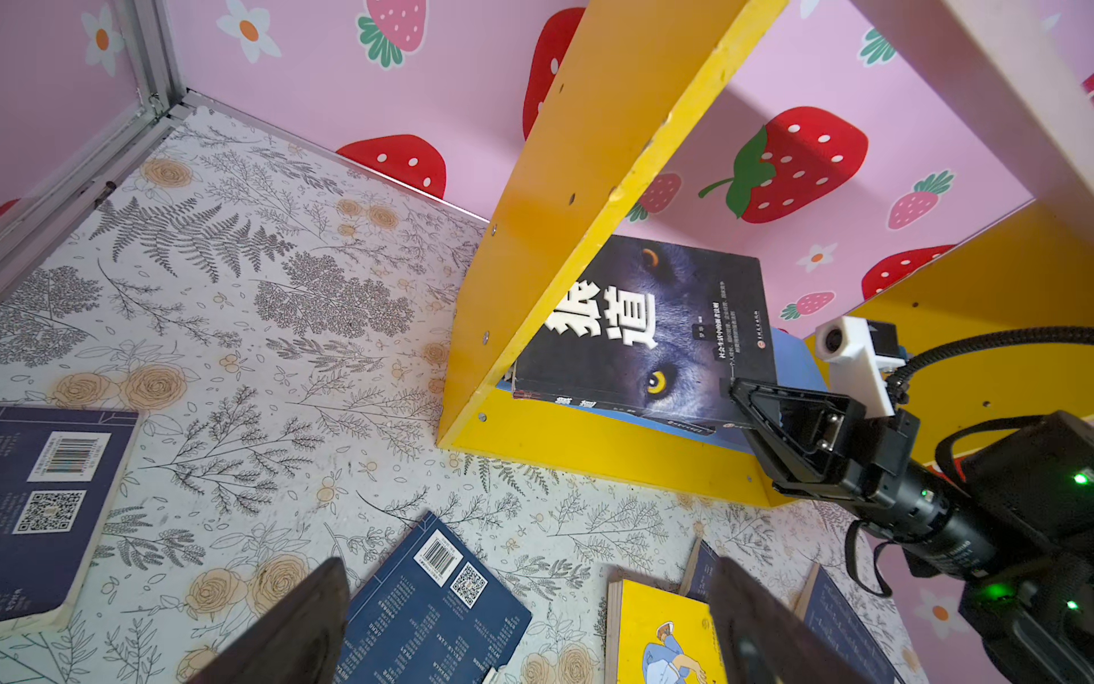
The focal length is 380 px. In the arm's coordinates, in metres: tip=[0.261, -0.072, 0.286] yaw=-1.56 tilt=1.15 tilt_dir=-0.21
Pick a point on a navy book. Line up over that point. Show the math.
Navy book: at (439, 623)
Spot straight below the gripper: (372, 636)
Error right in the picture ≈ 0.050 m
Error up in the picture ≈ 0.009 m
Picture right, in the arm's axes = (cos(yaw), sin(yaw)) = (cos(-1.56), sin(-1.56)) = (0.011, -1.000)
Picture up, in the arm's axes = (-sin(yaw), cos(yaw)) = (1.000, 0.011)
Move = error right * picture right + error up * picture up = 0.050 * (0.011, -1.000) + 0.009 * (1.000, 0.011) = (0.010, -0.050) m
New position = tip + move = (0.261, -0.072) + (0.010, -0.050) = (0.271, -0.122) m
Length of the move = sqrt(0.010^2 + (-0.050)^2) = 0.051 m
Lined up before moving (within 0.02 m)? 0.051 >= 0.02, so no
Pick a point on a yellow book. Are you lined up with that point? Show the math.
Yellow book: at (658, 639)
Spot straight below the gripper: (372, 636)
Error right in the picture ≈ 0.268 m
Error up in the picture ≈ -0.002 m
Picture right, in the arm's axes = (cos(yaw), sin(yaw)) = (cos(-1.56), sin(-1.56)) = (0.011, -1.000)
Picture up, in the arm's axes = (-sin(yaw), cos(yaw)) = (1.000, 0.011)
Move = error right * picture right + error up * picture up = 0.268 * (0.011, -1.000) + (-0.002) * (1.000, 0.011) = (0.001, -0.268) m
New position = tip + move = (0.261, -0.072) + (0.001, -0.268) = (0.262, -0.340) m
Length of the move = sqrt(0.001^2 + (-0.268)^2) = 0.268 m
Lined up (within 0.02 m)? 0.268 >= 0.02, so no
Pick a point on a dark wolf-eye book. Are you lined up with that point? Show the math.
Dark wolf-eye book: at (658, 326)
Spot straight below the gripper: (372, 636)
Error right in the picture ≈ 0.154 m
Error up in the picture ≈ 0.188 m
Picture right, in the arm's axes = (cos(yaw), sin(yaw)) = (cos(-1.56), sin(-1.56)) = (0.011, -1.000)
Picture up, in the arm's axes = (-sin(yaw), cos(yaw)) = (1.000, 0.011)
Move = error right * picture right + error up * picture up = 0.154 * (0.011, -1.000) + 0.188 * (1.000, 0.011) = (0.190, -0.152) m
New position = tip + move = (0.261, -0.072) + (0.190, -0.152) = (0.451, -0.224) m
Length of the move = sqrt(0.190^2 + (-0.152)^2) = 0.243 m
Lined up (within 0.02 m)? 0.243 >= 0.02, so no
